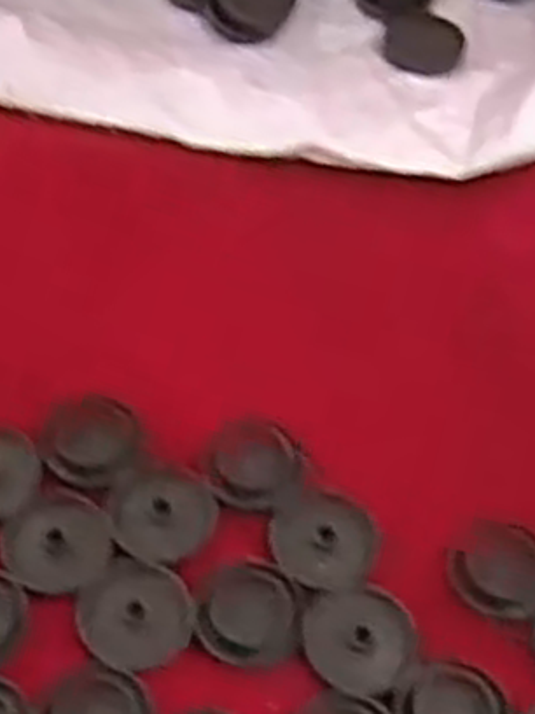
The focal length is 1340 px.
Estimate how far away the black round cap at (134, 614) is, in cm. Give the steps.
Opposite edges: (74, 614), (195, 615)
Real size ≈ 3.6 cm
Size in the image = √((195 - 74)² + (615 - 614)²) = 121 px
Distance = focal length · real size / size in the image = 1340 · 3.6 / 121 = 39.9 cm
